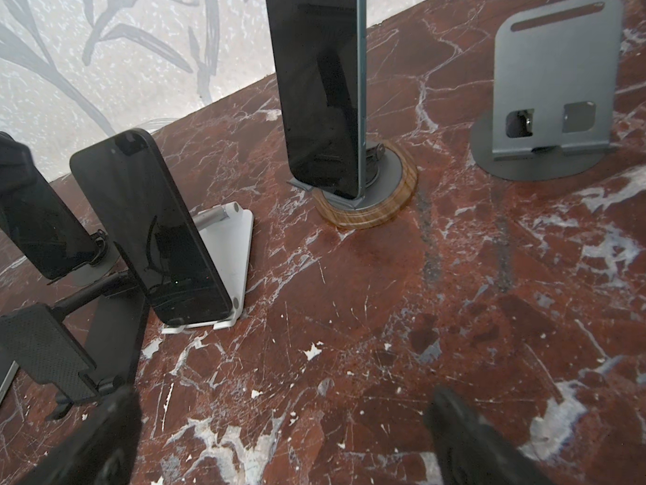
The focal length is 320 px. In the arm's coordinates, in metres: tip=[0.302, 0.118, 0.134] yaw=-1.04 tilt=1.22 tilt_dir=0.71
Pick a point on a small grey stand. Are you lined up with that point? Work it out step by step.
Small grey stand: pixel (543, 134)
Where the gripper would land if it went straight down: (374, 453)
Offset right in the picture ≈ 0.147 m
Offset up in the picture ≈ 0.147 m
Picture right, in the arm's axes = (cos(yaw), sin(yaw)) = (cos(-1.04), sin(-1.04)) = (0.506, -0.862)
Picture up, in the arm's axes = (-sin(yaw), cos(yaw)) = (0.862, 0.506)
Move = offset right × picture right + offset up × picture up = 0.147 × (0.506, -0.862) + 0.147 × (0.862, 0.506) = (0.201, -0.052) m
Goal = tip + move = (0.302, 0.118) + (0.201, -0.052) = (0.503, 0.066) m
Distance to move = √(0.201² + (-0.052)²) = 0.208 m
Lined up (within 0.02 m)? 0.208 ≥ 0.02, so no
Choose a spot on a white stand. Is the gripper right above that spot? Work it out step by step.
White stand: pixel (224, 234)
Where the gripper would land if it went straight down: (374, 453)
Offset right in the picture ≈ -0.111 m
Offset up in the picture ≈ 0.174 m
Picture right, in the arm's axes = (cos(yaw), sin(yaw)) = (cos(-1.04), sin(-1.04)) = (0.506, -0.862)
Picture up, in the arm's axes = (-sin(yaw), cos(yaw)) = (0.862, 0.506)
Move = offset right × picture right + offset up × picture up = -0.111 × (0.506, -0.862) + 0.174 × (0.862, 0.506) = (0.094, 0.184) m
Goal = tip + move = (0.302, 0.118) + (0.094, 0.184) = (0.396, 0.302) m
Distance to move = √(0.094² + 0.184²) = 0.207 m
Lined up (within 0.02 m)? 0.207 ≥ 0.02, so no
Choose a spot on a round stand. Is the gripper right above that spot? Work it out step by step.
Round stand: pixel (371, 208)
Where the gripper would land if it went straight down: (374, 453)
Offset right in the picture ≈ 0.032 m
Offset up in the picture ≈ 0.153 m
Picture right, in the arm's axes = (cos(yaw), sin(yaw)) = (cos(-1.04), sin(-1.04)) = (0.506, -0.862)
Picture up, in the arm's axes = (-sin(yaw), cos(yaw)) = (0.862, 0.506)
Move = offset right × picture right + offset up × picture up = 0.032 × (0.506, -0.862) + 0.153 × (0.862, 0.506) = (0.148, 0.050) m
Goal = tip + move = (0.302, 0.118) + (0.148, 0.050) = (0.450, 0.168) m
Distance to move = √(0.148² + 0.050²) = 0.156 m
Lined up (within 0.02 m)? 0.156 ≥ 0.02, so no
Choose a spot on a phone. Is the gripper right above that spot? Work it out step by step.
Phone: pixel (120, 171)
Where the gripper would land if it went straight down: (374, 453)
Offset right in the picture ≈ -0.110 m
Offset up in the picture ≈ 0.140 m
Picture right, in the arm's axes = (cos(yaw), sin(yaw)) = (cos(-1.04), sin(-1.04)) = (0.506, -0.862)
Picture up, in the arm's axes = (-sin(yaw), cos(yaw)) = (0.862, 0.506)
Move = offset right × picture right + offset up × picture up = -0.110 × (0.506, -0.862) + 0.140 × (0.862, 0.506) = (0.065, 0.166) m
Goal = tip + move = (0.302, 0.118) + (0.065, 0.166) = (0.367, 0.284) m
Distance to move = √(0.065² + 0.166²) = 0.178 m
Lined up (within 0.02 m)? 0.178 ≥ 0.02, so no
